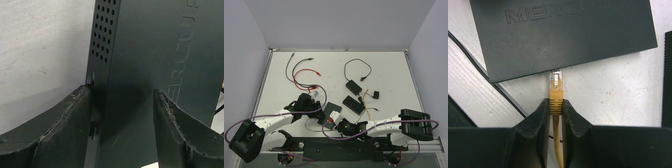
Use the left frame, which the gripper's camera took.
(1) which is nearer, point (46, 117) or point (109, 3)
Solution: point (46, 117)
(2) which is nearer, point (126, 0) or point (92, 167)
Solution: point (126, 0)
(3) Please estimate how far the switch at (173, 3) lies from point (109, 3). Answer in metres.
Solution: 0.035
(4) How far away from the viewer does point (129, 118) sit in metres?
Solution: 0.153
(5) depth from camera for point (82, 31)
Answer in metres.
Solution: 0.146
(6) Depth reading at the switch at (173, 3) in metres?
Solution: 0.138
